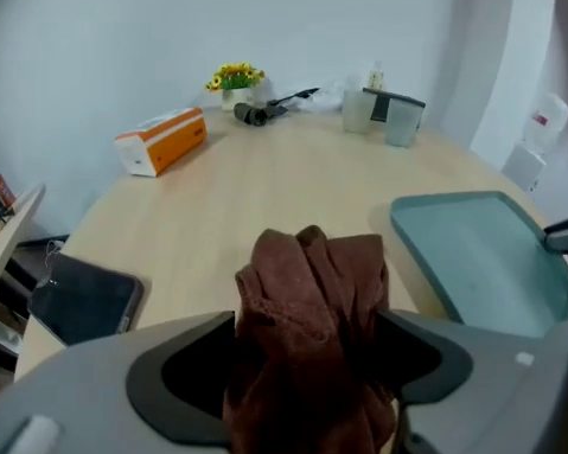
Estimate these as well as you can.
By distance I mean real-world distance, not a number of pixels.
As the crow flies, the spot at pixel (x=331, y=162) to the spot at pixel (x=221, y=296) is 0.250 metres.
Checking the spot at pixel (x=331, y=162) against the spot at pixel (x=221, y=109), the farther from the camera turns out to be the spot at pixel (x=221, y=109).
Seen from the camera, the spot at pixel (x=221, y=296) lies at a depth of 0.130 metres.
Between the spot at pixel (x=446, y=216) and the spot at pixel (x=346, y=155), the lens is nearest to the spot at pixel (x=446, y=216).
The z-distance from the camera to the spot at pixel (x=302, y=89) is 0.676 metres.
